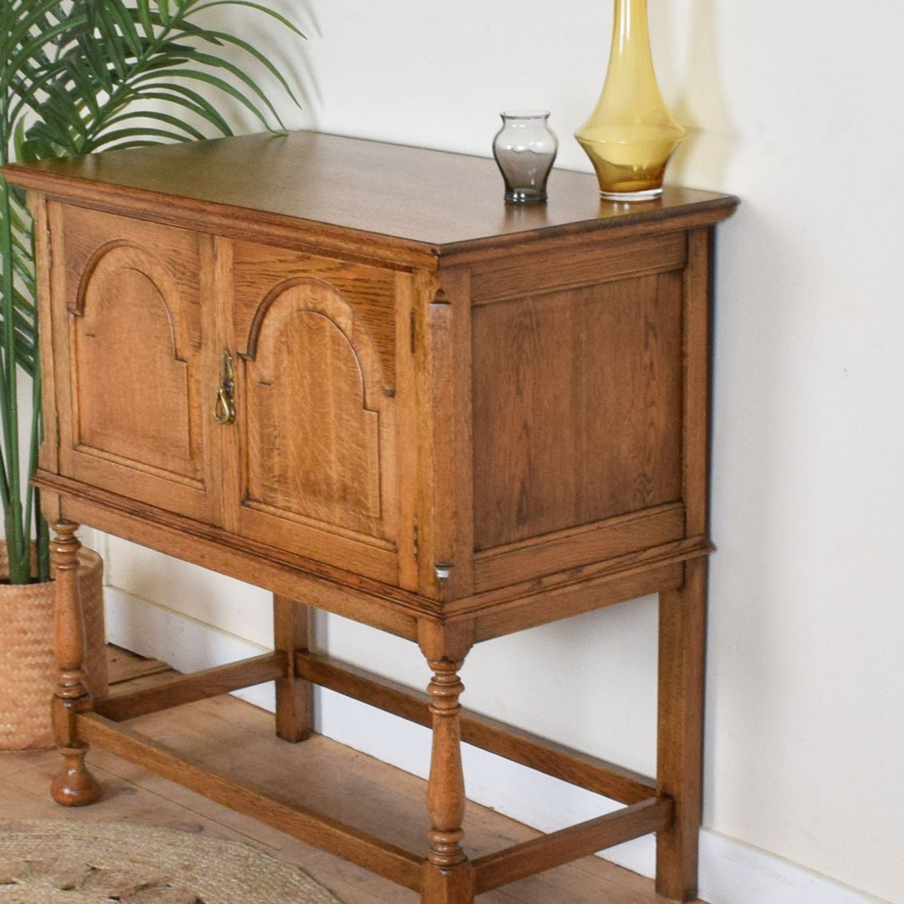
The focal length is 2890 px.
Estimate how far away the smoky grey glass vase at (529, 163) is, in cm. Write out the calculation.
Opposite edges: (526, 113), (526, 203)
Real size ≈ 13.1 cm
Size in pixels = 203 - 113 = 90 px
Distance from the camera = focal length × real size / size in pixels = 2890 × 13.1 / 90 = 420.7 cm
